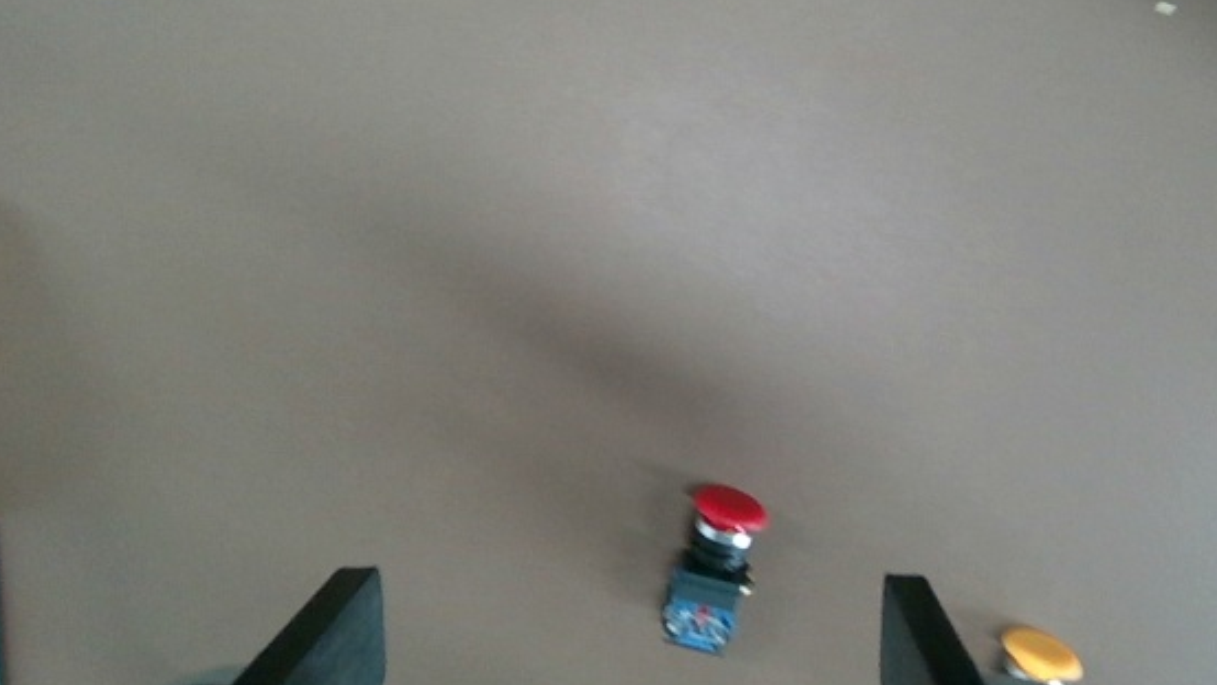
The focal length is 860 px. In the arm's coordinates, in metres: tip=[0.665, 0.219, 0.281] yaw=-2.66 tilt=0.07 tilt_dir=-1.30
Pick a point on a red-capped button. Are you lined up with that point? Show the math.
Red-capped button: pixel (731, 512)
Going straight down, the gripper lands at: (663, 371)
Error right in the picture ≈ 0.034 m
Error up in the picture ≈ -0.069 m
Picture right, in the arm's axes = (cos(yaw), sin(yaw)) = (cos(-2.66), sin(-2.66)) = (-0.886, -0.463)
Picture up, in the arm's axes = (-sin(yaw), cos(yaw)) = (0.463, -0.886)
Move = error right · picture right + error up · picture up = 0.034 · (-0.886, -0.463) + (-0.069) · (0.463, -0.886) = (-0.062, 0.045) m
Goal = tip + move = (0.665, 0.219) + (-0.062, 0.045) = (0.603, 0.264) m
Length of the move = √((-0.062)² + 0.045²) = 0.077 m
Lined up (within 0.02 m)? 0.077 ≥ 0.02, so no
